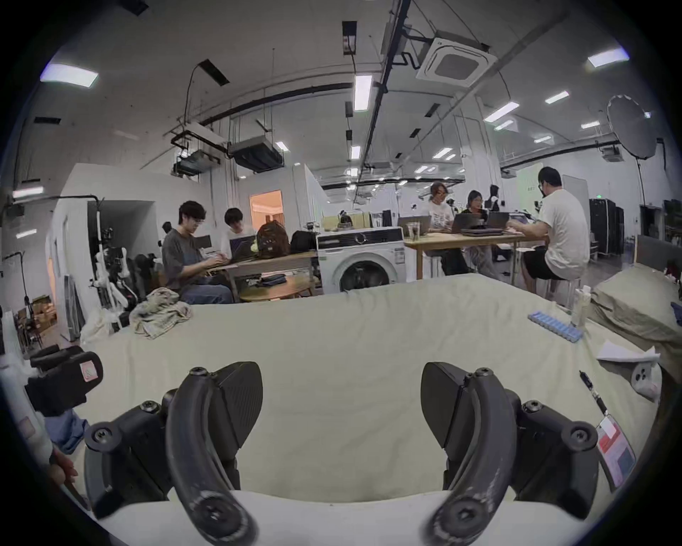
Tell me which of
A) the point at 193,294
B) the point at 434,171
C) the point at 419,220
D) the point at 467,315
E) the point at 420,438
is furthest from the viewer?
the point at 434,171

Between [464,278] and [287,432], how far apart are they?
1.00m

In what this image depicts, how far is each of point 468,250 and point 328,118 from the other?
648.7 cm

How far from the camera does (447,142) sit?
553.2 centimetres

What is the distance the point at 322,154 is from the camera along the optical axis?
683.2cm

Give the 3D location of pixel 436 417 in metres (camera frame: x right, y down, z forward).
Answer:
(0.041, 0.061, 0.066)

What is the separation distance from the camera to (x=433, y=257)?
2.21 meters

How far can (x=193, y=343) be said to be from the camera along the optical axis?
549 mm

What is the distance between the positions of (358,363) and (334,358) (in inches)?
2.44

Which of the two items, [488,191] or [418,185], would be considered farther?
[418,185]

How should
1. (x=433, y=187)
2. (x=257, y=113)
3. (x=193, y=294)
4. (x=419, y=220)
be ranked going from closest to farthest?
(x=193, y=294) → (x=419, y=220) → (x=433, y=187) → (x=257, y=113)

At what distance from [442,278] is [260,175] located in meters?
6.47

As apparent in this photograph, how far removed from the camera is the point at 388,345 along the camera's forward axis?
0.48 m

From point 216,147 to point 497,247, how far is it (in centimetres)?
700.4

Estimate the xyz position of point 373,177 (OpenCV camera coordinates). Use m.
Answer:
(1.336, -3.892, 7.617)

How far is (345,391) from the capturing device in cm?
34.7

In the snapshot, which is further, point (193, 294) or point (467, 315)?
point (193, 294)

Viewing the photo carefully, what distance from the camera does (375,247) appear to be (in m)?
1.31

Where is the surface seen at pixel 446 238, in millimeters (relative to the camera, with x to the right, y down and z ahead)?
(785, -256, 1361)

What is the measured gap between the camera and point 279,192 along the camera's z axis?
19.091 ft

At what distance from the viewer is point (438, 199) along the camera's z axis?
2051 mm

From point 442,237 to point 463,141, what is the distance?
6007mm

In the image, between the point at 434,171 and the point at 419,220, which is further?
the point at 434,171
